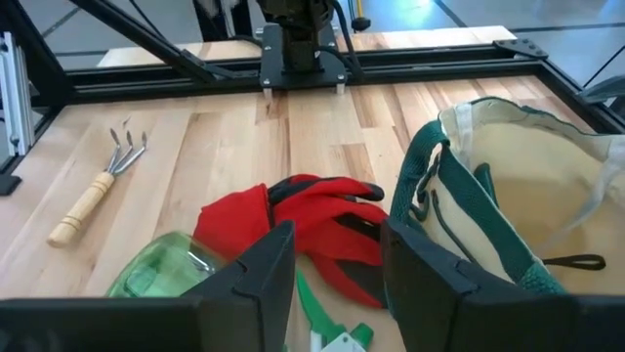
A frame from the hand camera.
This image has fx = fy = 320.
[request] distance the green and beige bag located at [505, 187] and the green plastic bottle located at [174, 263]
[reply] 23.7cm
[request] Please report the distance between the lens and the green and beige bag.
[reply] 22.8cm
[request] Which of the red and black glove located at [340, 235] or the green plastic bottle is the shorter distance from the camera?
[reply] the green plastic bottle
